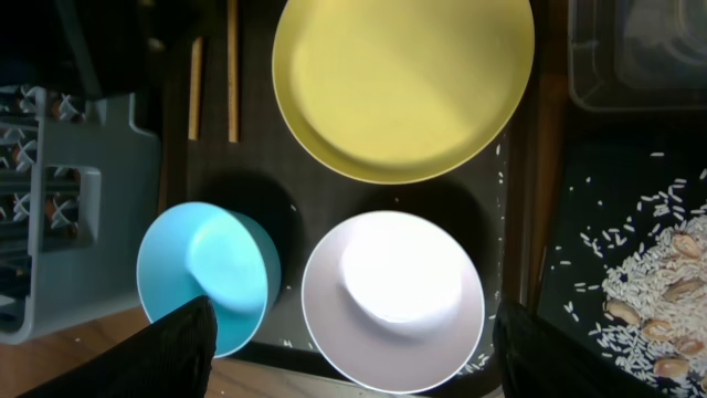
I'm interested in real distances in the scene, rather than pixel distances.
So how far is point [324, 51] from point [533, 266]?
223 millimeters.

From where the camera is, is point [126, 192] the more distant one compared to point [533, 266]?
Yes.

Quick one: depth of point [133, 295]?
325 millimeters.

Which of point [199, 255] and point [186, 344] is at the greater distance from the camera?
Point [199, 255].

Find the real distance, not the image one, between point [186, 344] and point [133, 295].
290 millimeters.

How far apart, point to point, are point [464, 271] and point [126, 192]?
283 millimeters.

